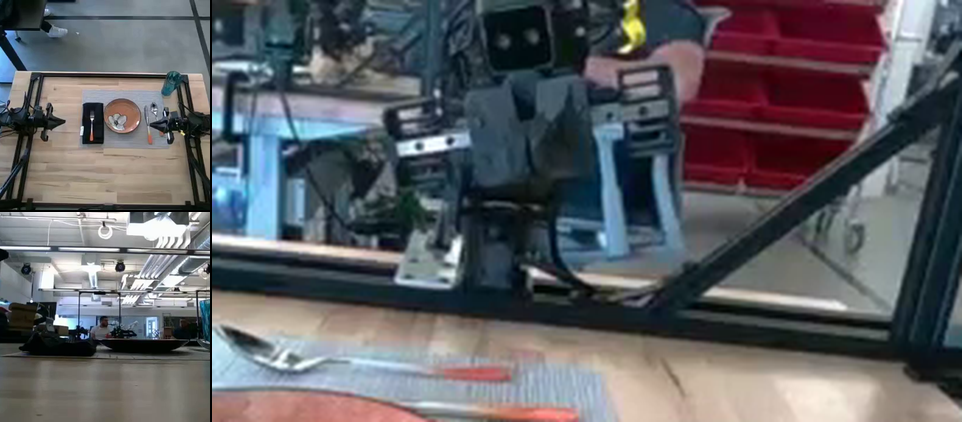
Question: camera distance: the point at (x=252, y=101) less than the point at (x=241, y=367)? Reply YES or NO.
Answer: NO

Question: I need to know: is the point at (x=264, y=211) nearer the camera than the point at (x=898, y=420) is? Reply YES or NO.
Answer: NO

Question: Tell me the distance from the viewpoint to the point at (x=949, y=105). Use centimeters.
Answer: 75.1cm

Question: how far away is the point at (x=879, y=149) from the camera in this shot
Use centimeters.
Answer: 77.4cm

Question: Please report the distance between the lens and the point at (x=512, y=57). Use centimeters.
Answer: 58.2cm

